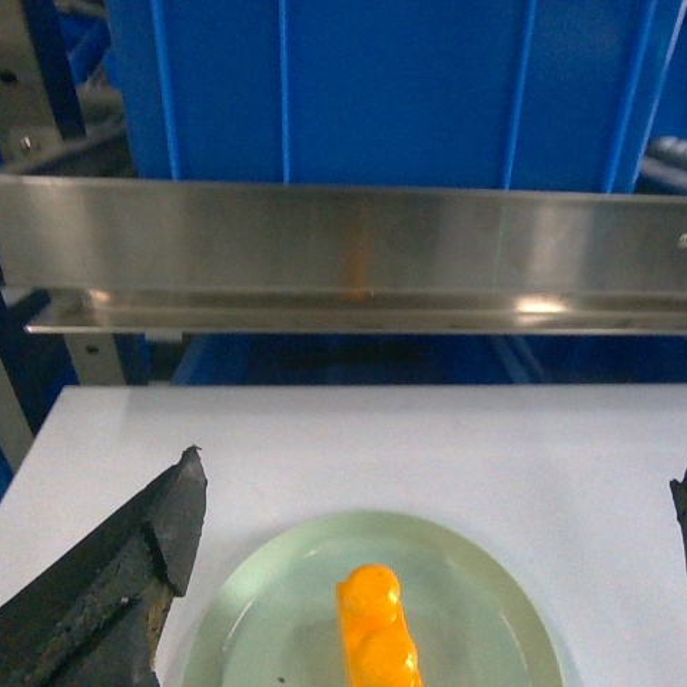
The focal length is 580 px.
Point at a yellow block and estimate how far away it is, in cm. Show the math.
Location: (377, 629)
Edges: (339, 632), (407, 623)
Span in pixels = √((407 - 339)² + (632 - 623)²) = 69 px
Real span ≈ 3.1 cm
Depth = focal length · real span / span in pixels = 580 · 3.1 / 69 = 26.1 cm
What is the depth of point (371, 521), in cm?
34.8
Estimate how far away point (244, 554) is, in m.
0.342
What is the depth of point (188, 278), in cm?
37.5
